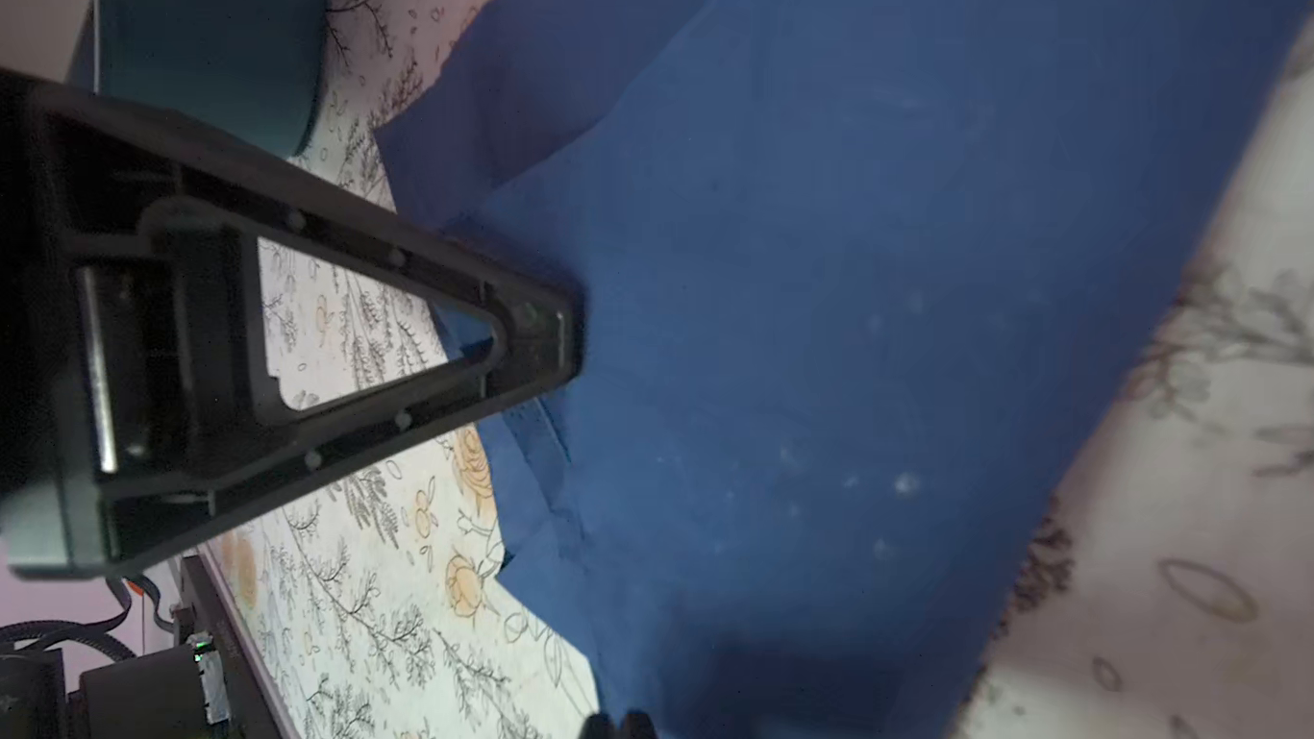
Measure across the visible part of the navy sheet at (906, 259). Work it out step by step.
True size ~ 8.5 cm
Edge pixels: (608, 110), (1125, 369)
Size in pixels = sqrt((1125 - 608)**2 + (369 - 110)**2) = 578 px
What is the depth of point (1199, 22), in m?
0.062
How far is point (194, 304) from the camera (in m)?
0.101
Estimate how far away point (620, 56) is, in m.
0.116
